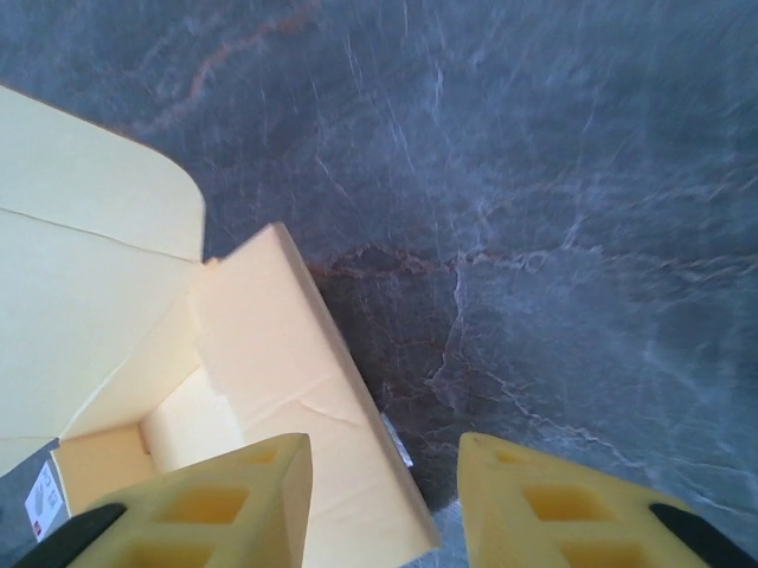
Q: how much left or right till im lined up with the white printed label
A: It comes to 0.218 metres left.
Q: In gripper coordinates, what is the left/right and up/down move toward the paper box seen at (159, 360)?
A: Shift 0.096 metres left and 0.044 metres down.
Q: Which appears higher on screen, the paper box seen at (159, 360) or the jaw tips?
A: The paper box seen at (159, 360) is higher in the 2D image.
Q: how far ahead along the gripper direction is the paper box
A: 0.093 metres in the pointing direction.
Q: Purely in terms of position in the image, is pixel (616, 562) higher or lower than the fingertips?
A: In the image, pixel (616, 562) appears lower than the fingertips.
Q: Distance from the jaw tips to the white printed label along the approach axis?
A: About 0.133 metres, forward only.
